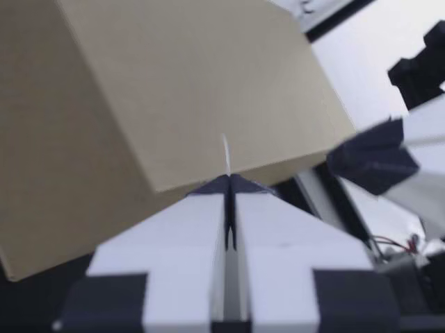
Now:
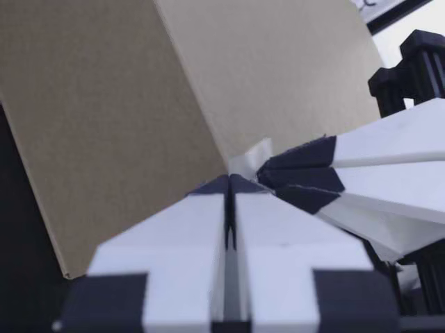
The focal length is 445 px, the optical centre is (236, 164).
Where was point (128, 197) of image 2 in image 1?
[63, 202]
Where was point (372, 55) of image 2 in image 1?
[307, 62]
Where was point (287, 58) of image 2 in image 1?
[212, 70]
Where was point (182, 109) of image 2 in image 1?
[104, 120]
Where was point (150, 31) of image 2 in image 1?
[73, 53]
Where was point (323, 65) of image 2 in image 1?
[252, 74]
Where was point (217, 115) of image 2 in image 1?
[136, 124]
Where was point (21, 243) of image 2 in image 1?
out of view
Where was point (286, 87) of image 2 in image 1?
[210, 96]
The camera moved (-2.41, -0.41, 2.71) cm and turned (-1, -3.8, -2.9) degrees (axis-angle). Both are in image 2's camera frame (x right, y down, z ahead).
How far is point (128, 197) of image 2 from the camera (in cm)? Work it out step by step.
In image 1: (63, 202)
Lens distortion: small
Without the rotation = (63, 202) rotated by (1, 3.8, 2.9) degrees = (95, 186)
Parallax in x = 95 − 128 = -33 px
Pixels from centre = 95 − 236 = -141 px
Depth = (focal length × move right − pixels from centre × move ahead) ÷ parallax = (445 × (-2.41) − (-141) × 2.71) ÷ (-33) = (-1072.45 − (-382.11)) ÷ (-33) = -690.34 ÷ (-33) = 20.9 cm
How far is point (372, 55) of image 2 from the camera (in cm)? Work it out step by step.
In image 1: (307, 62)
Lens distortion: small
Without the rotation = (307, 62) rotated by (1, 3.8, 2.9) degrees = (343, 57)
Parallax in x = 343 − 372 = -29 px
Pixels from centre = 343 − 236 = 107 px
Depth = (focal length × move right − pixels from centre × move ahead) ÷ parallax = (445 × (-2.41) − 107 × 2.71) ÷ (-29) = (-1072.45 − 289.97) ÷ (-29) = -1362.42 ÷ (-29) = 47.0 cm
